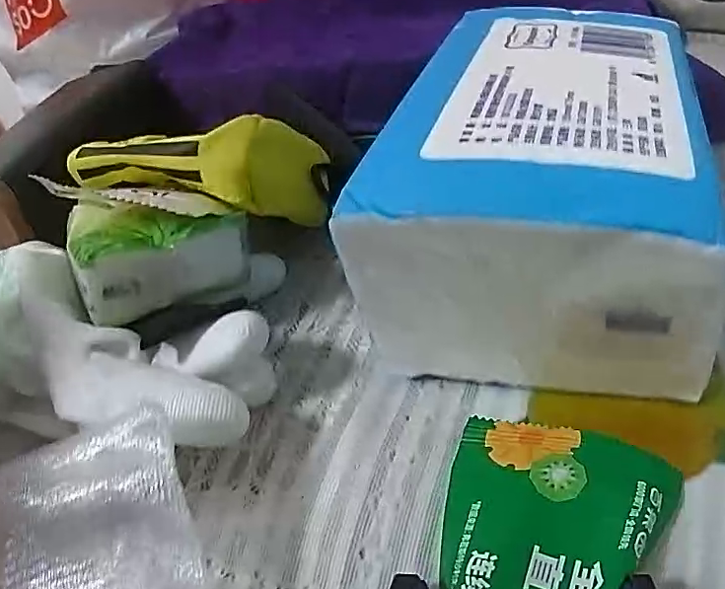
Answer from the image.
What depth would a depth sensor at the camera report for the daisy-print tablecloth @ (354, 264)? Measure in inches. I can't see the daisy-print tablecloth here.
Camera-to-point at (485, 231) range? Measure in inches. Approximately 4.9 in
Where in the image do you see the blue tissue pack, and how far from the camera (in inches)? (540, 202), 4.8 in
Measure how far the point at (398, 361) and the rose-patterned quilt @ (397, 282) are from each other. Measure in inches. This photo doesn't show any rose-patterned quilt.
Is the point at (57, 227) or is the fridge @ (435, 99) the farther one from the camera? I'd need a view that shows the fridge, and this one doesn't.
